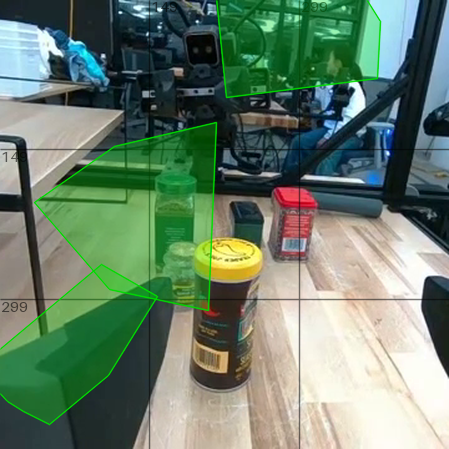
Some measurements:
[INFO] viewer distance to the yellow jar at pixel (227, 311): 0.283 m
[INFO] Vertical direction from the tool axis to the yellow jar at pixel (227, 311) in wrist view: down
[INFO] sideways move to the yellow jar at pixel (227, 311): left 0.038 m
